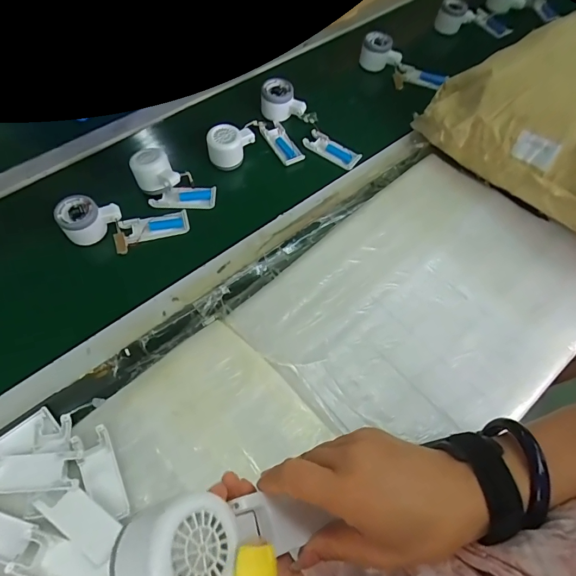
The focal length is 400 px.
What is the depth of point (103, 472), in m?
0.446
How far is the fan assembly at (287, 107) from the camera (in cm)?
70.8
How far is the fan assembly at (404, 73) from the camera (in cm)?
79.3
